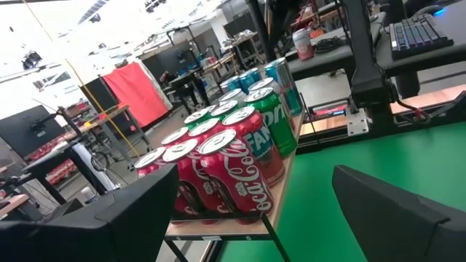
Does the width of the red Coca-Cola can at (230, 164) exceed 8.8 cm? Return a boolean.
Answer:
False
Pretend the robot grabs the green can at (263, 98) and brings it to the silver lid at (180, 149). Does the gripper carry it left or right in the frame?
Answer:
left
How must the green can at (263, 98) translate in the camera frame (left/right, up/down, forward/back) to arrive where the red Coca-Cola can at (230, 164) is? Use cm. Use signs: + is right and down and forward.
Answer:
[-5.1, 9.4, -10.7]
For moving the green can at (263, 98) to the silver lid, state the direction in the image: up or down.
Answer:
down
